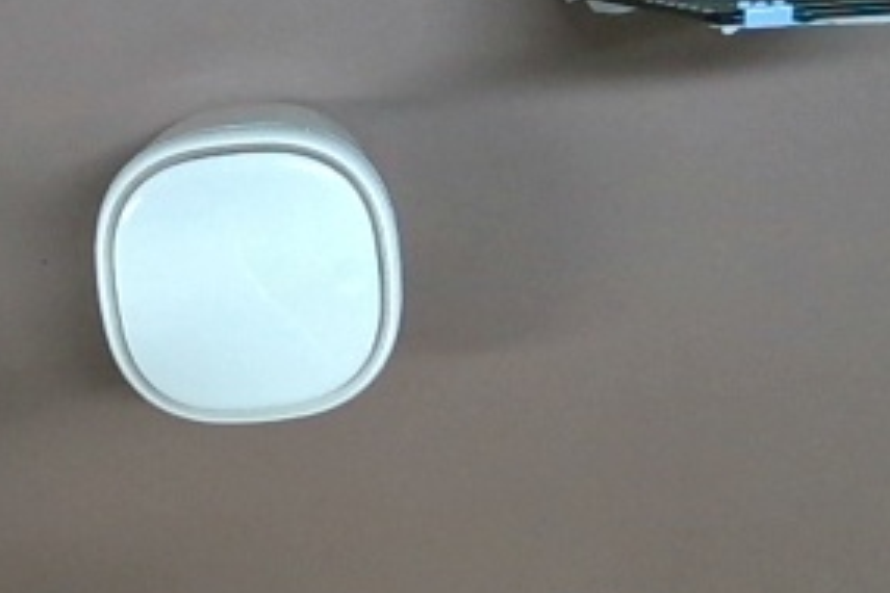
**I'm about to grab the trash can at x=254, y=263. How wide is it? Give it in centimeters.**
Maybe 13.5 cm.

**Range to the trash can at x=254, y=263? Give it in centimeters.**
It's roughly 53.3 cm from the lens.

